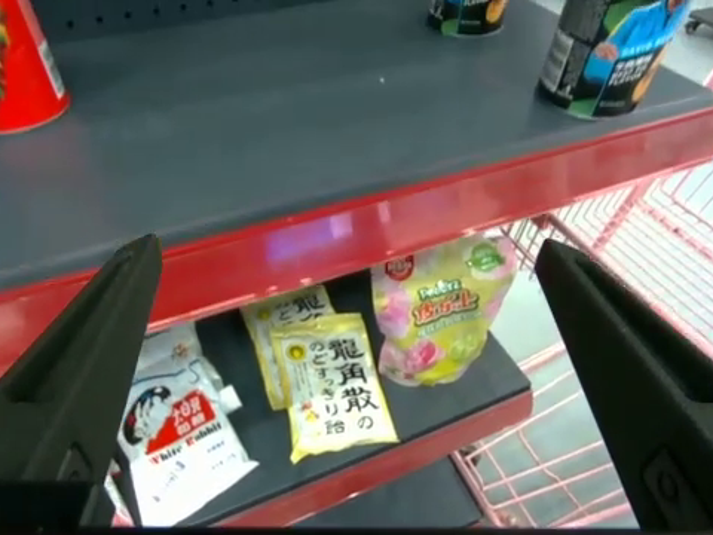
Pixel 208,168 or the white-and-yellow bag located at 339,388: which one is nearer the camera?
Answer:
pixel 208,168
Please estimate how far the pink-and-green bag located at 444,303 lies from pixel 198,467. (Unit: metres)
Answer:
0.338 m
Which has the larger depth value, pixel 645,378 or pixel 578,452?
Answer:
pixel 578,452
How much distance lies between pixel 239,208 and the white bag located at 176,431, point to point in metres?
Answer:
0.390 m
